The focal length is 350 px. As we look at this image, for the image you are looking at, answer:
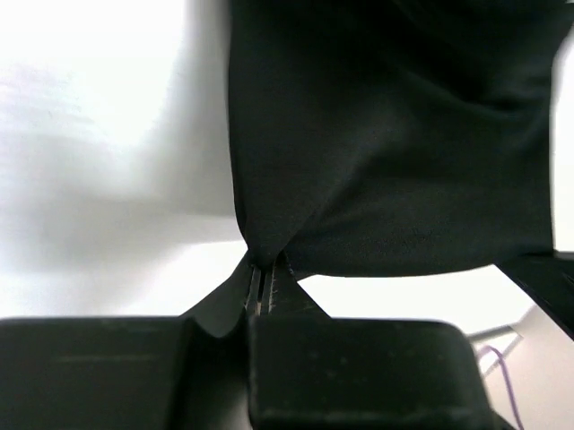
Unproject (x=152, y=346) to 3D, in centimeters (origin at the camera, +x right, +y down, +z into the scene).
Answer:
(-1.2, 1.2, 3.3)

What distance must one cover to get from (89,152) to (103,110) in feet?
0.064

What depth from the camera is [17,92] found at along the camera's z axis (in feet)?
0.411

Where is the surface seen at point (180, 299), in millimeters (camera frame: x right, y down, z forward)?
(-62, 51, 219)

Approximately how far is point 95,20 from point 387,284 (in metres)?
0.296

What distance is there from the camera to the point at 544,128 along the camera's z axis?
0.251 m

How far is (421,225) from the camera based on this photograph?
0.231 m

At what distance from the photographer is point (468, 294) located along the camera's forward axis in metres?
0.447

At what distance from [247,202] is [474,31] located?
6.05 inches

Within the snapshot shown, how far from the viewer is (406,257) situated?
0.763 ft

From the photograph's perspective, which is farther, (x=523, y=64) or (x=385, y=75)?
(x=523, y=64)

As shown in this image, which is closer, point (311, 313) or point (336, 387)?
point (336, 387)

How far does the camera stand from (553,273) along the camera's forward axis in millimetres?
240

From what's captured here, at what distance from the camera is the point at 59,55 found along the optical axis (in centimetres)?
12.5

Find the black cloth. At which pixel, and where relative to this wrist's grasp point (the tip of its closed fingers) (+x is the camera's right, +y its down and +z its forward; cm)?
(386,134), offset (6.5, -6.4, 4.9)

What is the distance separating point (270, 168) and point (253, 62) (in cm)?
5.0

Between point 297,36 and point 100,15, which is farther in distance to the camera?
point 297,36

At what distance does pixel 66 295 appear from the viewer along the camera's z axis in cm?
18.0
